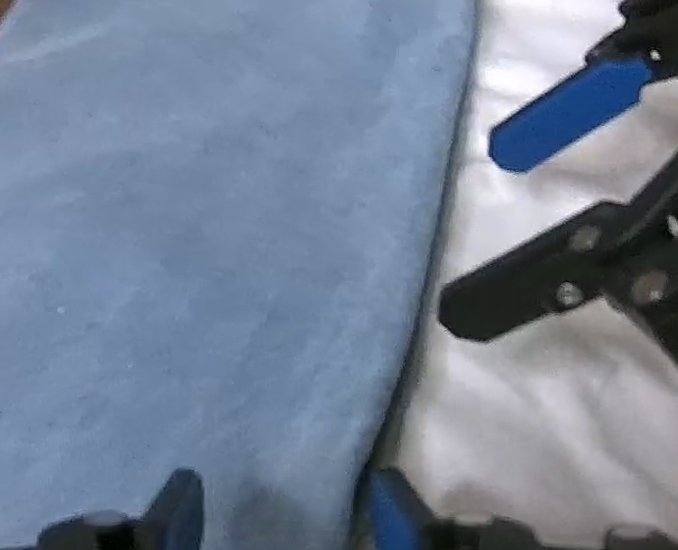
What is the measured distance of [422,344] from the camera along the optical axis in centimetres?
19.7

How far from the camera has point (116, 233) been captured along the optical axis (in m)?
0.201

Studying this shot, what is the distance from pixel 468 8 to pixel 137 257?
0.533ft

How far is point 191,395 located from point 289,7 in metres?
0.170

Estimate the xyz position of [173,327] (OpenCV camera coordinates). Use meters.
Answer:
(-0.042, 0.013, 0.182)

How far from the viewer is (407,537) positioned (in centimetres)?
10.5

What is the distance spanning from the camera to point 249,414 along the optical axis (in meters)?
0.169

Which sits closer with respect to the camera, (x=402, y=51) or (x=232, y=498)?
(x=232, y=498)

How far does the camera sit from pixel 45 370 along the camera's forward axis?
6.74 inches

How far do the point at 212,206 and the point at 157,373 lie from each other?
5.8 centimetres

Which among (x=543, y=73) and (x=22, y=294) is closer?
(x=22, y=294)

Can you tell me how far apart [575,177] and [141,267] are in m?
0.136

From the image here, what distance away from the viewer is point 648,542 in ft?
0.287

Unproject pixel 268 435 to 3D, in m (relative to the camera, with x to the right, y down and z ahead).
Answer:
(-0.016, 0.037, 0.166)

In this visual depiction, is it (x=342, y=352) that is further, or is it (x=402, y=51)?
(x=402, y=51)

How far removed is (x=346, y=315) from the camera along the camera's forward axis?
0.190 meters

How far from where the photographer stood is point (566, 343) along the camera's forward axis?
0.195m

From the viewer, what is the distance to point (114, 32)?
0.260m

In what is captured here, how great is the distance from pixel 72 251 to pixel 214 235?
0.040 metres

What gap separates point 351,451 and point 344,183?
0.088 meters

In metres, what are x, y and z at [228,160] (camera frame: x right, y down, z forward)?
(-0.034, -0.036, 0.225)
